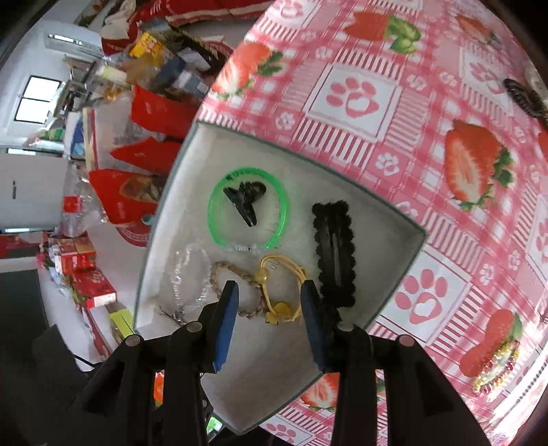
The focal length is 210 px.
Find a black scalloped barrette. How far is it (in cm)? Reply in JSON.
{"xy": [334, 236], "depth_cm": 14.8}
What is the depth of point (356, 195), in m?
0.136
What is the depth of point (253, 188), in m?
0.168
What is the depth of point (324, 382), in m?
0.164
